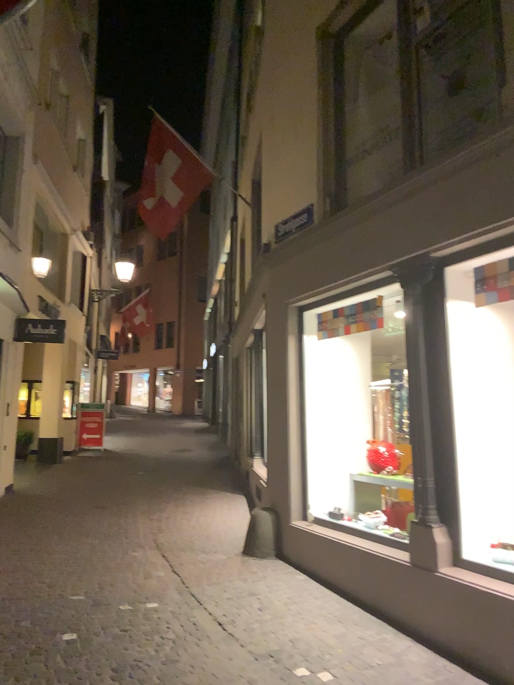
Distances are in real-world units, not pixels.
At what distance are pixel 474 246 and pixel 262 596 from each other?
3184mm

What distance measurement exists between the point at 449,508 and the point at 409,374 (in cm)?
102

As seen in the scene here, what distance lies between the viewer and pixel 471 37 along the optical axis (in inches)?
159

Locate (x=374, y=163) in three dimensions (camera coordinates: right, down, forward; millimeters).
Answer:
(1028, -1488, 4926)

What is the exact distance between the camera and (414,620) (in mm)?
4043

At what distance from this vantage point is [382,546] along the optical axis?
15.0ft

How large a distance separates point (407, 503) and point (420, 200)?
2545 mm

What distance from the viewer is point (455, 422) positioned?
4281mm

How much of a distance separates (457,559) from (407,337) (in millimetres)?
1655

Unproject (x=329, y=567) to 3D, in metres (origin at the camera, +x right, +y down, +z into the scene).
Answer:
(0.63, 2.01, 4.93)

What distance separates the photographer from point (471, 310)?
4371 millimetres

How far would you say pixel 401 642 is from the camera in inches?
155

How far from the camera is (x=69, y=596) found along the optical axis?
4.45 metres

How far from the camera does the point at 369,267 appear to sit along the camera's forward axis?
4.86 meters

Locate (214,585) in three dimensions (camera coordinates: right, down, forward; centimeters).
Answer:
(-35, 213, 483)

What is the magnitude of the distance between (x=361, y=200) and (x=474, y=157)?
1241 millimetres

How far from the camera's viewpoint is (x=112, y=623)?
401 cm
